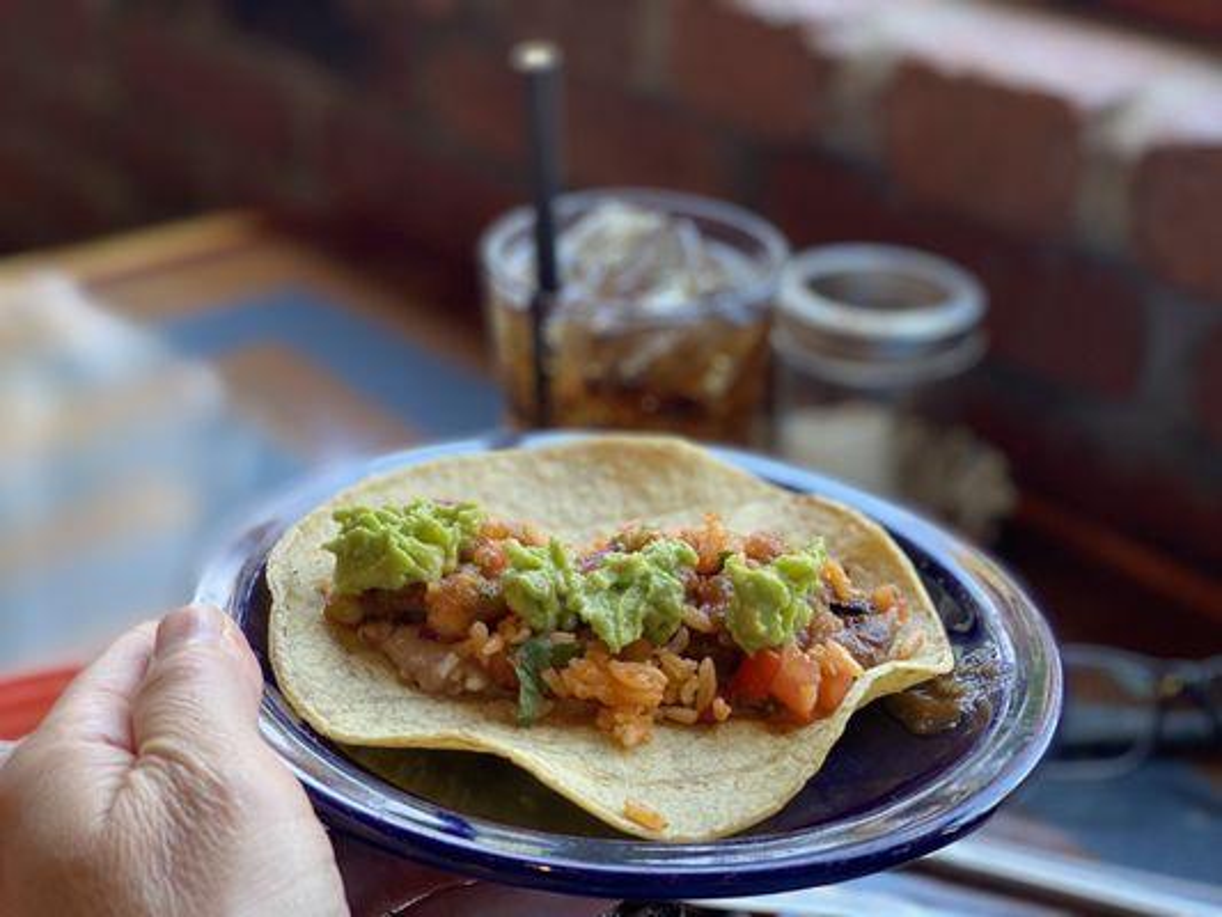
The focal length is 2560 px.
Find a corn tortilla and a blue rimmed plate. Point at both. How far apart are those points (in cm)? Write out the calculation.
Corn tortilla: at (581, 753), depth ≈ 56.6 cm
Blue rimmed plate: at (780, 853), depth ≈ 53.9 cm
Difference in the image plane ≈ 4.6 cm
Depth difference = 56.6 - 53.9 = 2.7 cm
Straight-line distance = sqrt(difference in the image plane^2 + depth difference^2) = sqrt(4.6^2 + 2.7^2) = 5.3 cm
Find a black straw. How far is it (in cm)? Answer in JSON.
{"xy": [544, 202], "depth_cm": 76.2}
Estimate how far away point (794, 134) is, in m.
0.895
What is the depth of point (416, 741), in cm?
55.8
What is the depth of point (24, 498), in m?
0.853
